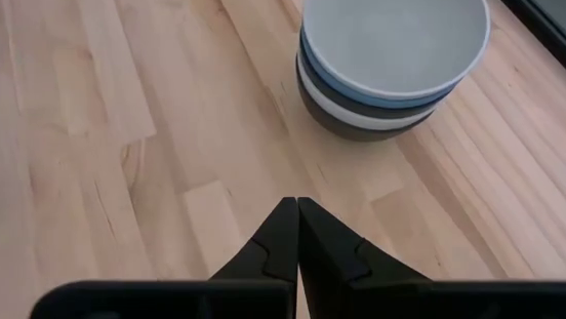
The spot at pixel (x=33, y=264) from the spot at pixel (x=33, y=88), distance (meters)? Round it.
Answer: 0.21 m
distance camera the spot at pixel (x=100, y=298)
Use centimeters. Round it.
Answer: 3 cm
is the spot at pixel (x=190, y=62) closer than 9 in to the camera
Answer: nope
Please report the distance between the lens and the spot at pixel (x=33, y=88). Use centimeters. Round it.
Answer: 38 cm
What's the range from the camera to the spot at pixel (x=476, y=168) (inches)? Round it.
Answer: 15 in
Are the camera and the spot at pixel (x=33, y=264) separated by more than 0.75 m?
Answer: nope
